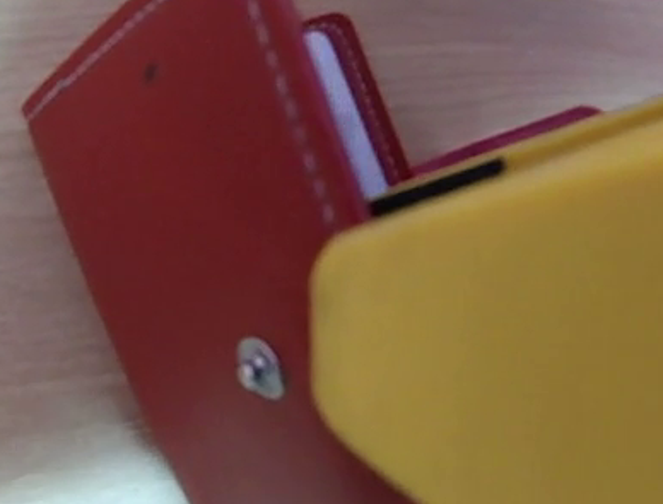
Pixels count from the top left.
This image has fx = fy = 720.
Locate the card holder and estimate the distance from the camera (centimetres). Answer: (197, 279), 10.6 centimetres
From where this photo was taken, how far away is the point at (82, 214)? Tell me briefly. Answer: Looking through the camera, the point at (82, 214) is about 12.8 centimetres away.
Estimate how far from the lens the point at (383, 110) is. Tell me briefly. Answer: The point at (383, 110) is at a depth of 16.6 centimetres.
